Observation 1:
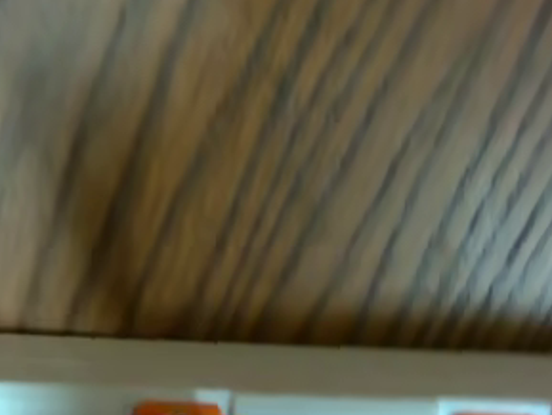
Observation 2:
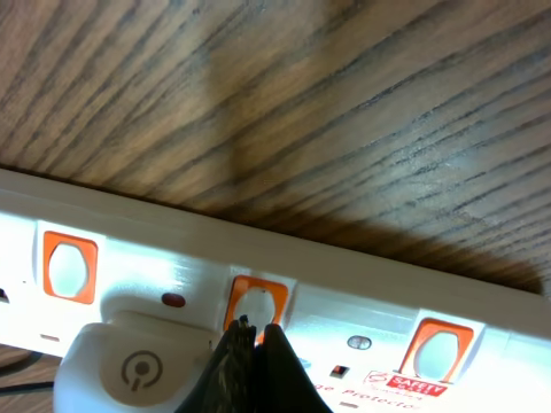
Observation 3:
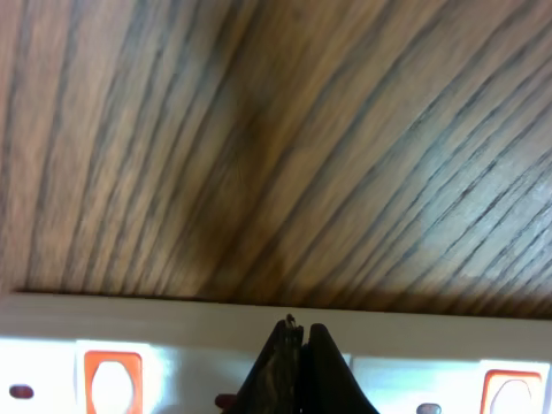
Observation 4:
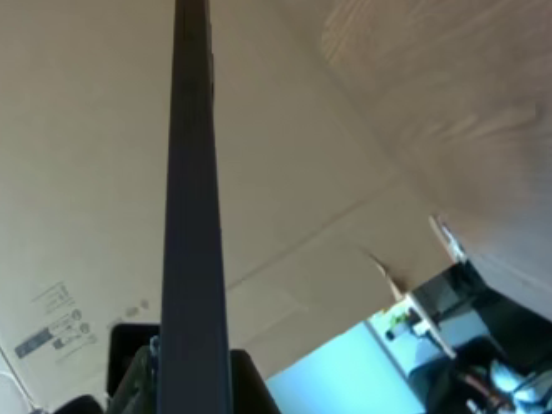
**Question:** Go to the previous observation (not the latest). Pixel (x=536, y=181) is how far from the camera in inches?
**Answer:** 3.6 in.

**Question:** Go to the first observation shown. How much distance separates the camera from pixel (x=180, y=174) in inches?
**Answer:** 4.5 in.

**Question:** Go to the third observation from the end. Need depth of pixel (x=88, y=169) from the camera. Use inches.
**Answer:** 4.3 in.

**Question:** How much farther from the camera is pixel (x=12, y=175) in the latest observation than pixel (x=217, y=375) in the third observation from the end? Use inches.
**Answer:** 28.7 in.

